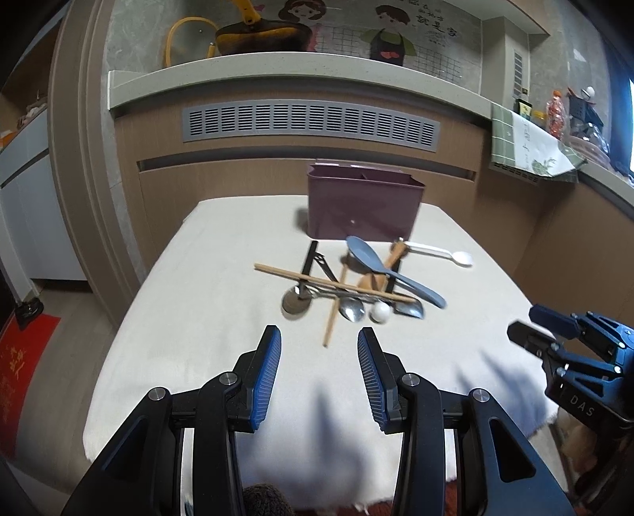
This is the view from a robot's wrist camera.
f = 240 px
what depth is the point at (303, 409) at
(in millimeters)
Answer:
174 mm
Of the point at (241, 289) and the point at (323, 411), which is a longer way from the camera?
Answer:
The point at (241, 289)
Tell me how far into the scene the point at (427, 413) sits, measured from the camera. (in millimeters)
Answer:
58 mm
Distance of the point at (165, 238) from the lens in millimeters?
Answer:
557 mm
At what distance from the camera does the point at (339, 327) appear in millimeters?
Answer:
248 mm
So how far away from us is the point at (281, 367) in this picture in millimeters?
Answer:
204 mm
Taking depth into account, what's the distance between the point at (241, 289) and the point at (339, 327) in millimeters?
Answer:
124 mm
